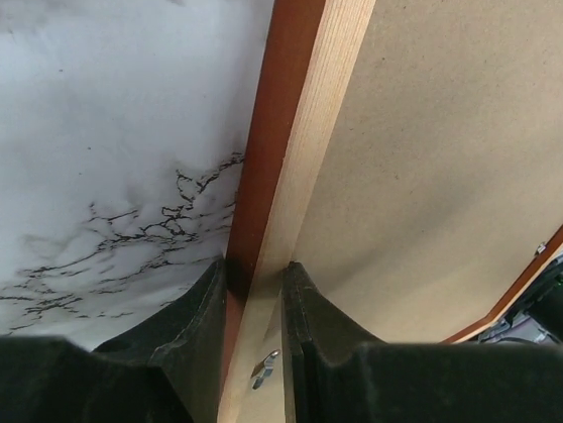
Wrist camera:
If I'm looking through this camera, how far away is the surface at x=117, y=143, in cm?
Approx. 9.8 cm.
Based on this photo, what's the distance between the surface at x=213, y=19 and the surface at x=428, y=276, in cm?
Approx. 20.5 cm.
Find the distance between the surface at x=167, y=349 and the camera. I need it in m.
Approx. 0.067 m.
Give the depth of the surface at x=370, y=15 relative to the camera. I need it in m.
Approx. 0.104 m.
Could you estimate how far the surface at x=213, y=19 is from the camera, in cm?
Approx. 9.2 cm.
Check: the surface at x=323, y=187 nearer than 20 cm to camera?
Yes.
